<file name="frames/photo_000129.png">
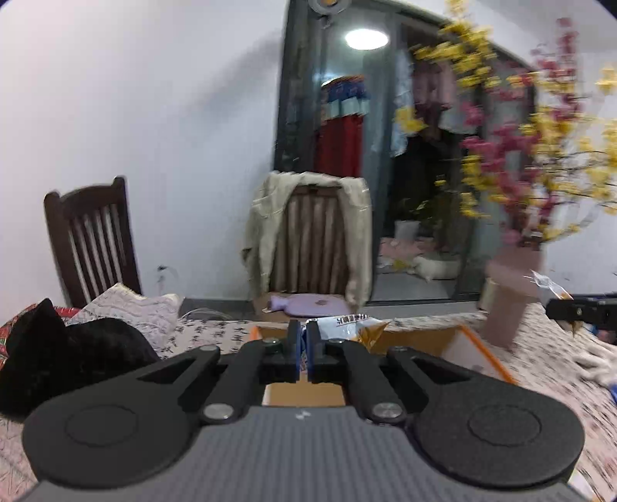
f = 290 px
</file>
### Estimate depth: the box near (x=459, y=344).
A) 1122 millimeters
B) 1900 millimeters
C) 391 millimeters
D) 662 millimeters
C

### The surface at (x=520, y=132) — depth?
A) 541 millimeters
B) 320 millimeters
B

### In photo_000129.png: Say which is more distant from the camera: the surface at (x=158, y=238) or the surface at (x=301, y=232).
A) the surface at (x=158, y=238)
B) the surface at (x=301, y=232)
A

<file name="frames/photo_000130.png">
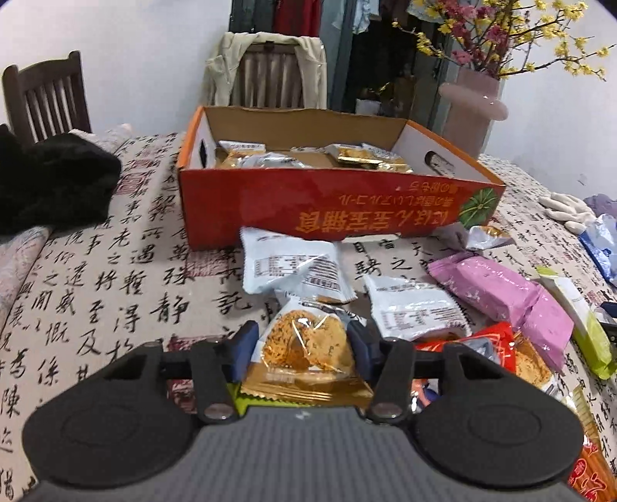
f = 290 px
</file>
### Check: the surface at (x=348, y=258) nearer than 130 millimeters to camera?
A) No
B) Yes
A

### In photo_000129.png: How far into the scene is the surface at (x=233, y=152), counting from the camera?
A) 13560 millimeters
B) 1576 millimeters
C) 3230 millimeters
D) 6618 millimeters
B

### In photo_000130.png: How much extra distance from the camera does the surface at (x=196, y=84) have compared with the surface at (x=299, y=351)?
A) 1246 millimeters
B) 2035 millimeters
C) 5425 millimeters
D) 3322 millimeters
A

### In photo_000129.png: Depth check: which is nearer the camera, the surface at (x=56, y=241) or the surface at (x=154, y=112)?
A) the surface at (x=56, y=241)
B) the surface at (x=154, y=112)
A

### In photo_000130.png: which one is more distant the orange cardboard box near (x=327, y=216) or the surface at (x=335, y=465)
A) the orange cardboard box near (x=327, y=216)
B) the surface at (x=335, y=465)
A

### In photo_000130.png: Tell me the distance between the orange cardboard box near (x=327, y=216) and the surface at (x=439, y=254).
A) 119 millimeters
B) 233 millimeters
A

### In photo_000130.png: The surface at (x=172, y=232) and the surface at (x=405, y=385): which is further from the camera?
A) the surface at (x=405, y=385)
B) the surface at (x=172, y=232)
B

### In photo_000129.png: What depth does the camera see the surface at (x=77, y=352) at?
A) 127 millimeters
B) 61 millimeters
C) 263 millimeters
C

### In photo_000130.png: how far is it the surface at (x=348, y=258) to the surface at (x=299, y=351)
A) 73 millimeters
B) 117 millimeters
B

